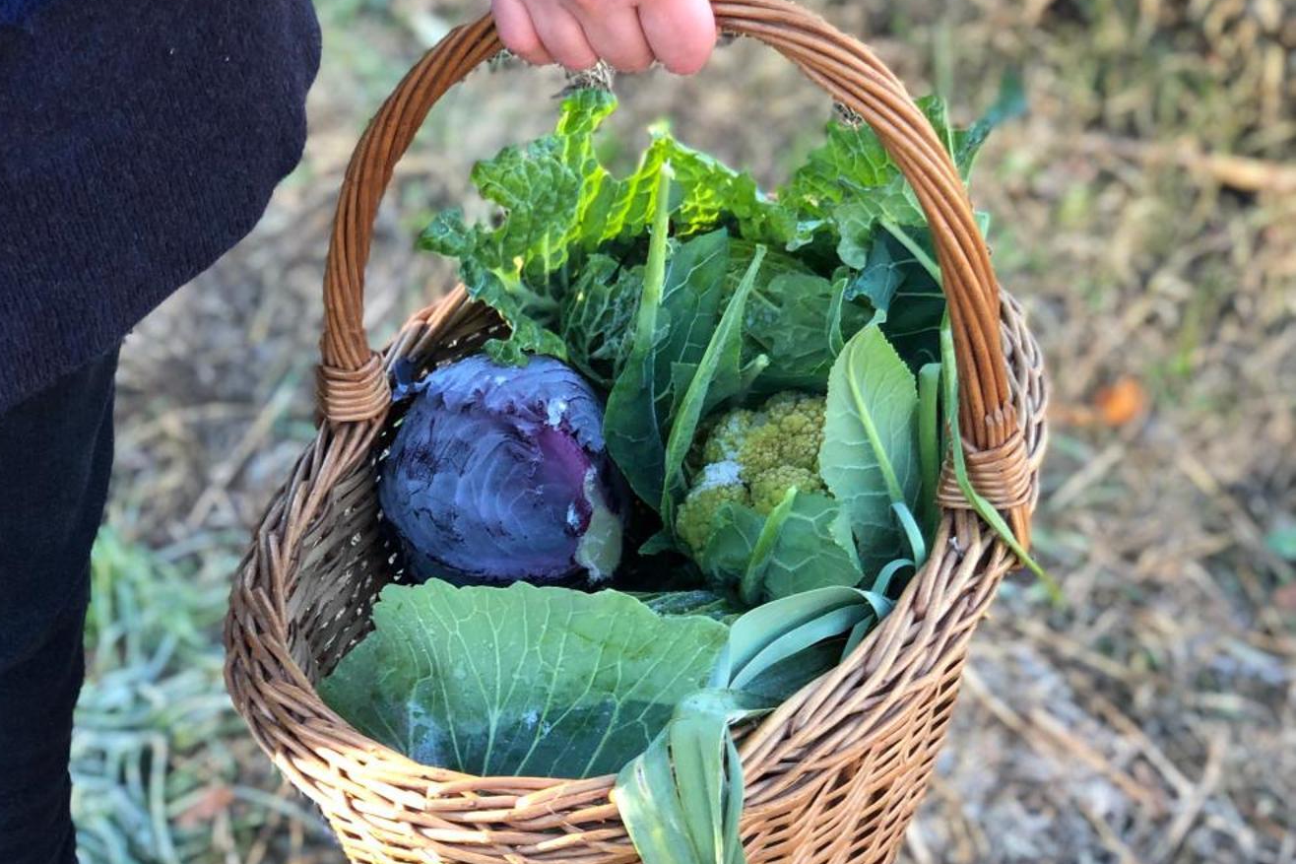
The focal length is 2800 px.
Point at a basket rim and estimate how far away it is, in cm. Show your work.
Position in the image: (528, 795)
Edges: (226, 671), (1006, 570)
Apparent size = √((1006 − 226)² + (671 − 570)²) = 787 px
True size ≈ 30.4 cm
Depth = focal length × true size ÷ apparent size = 2800 × 30.4 ÷ 787 = 108.2 cm
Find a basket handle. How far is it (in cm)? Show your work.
Position in the image: (845, 86)
Edges: (349, 174), (987, 263)
Apparent size = √((987 − 349)² + (263 − 174)²) = 644 px
True size ≈ 25.1 cm
Depth = focal length × true size ÷ apparent size = 2800 × 25.1 ÷ 644 = 109.1 cm
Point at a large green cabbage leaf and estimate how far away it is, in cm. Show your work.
Position in the image: (520, 675)
Edges: (319, 687), (713, 671)
Apparent size = √((713 − 319)² + (687 − 671)²) = 394 px
True size ≈ 15.6 cm
Depth = focal length × true size ÷ apparent size = 2800 × 15.6 ÷ 394 = 110.9 cm
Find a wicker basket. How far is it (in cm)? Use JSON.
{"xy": [565, 844], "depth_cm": 102.8}
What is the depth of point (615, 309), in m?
1.29
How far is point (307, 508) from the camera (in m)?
1.20
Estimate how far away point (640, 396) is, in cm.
125.0
